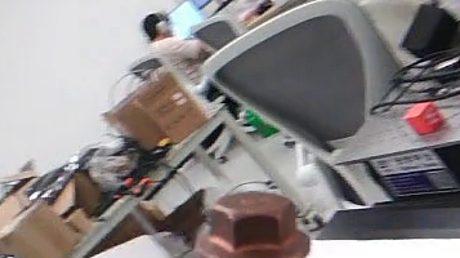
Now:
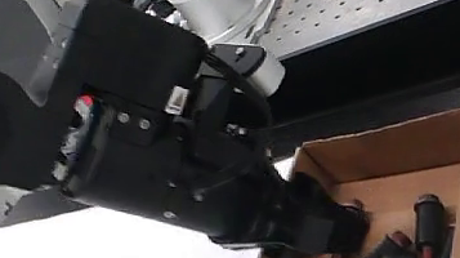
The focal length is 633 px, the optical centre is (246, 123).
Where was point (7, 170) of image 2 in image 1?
moved
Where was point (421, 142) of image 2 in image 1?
out of view
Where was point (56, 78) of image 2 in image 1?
moved
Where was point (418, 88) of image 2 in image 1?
out of view
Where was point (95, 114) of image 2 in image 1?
moved
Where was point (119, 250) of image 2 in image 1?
out of view
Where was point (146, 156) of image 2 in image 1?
moved
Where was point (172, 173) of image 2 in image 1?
moved
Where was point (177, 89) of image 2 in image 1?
moved
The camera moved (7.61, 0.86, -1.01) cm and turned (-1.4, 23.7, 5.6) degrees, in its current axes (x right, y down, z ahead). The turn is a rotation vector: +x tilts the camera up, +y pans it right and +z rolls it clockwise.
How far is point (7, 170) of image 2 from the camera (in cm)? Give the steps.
Same point in image 1: it moved, so can't triangulate
Depth by eye ≈ 32.8 cm
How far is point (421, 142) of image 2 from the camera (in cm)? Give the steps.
Same point in image 1: out of view, so can't triangulate
Depth by eye ≈ 46.2 cm
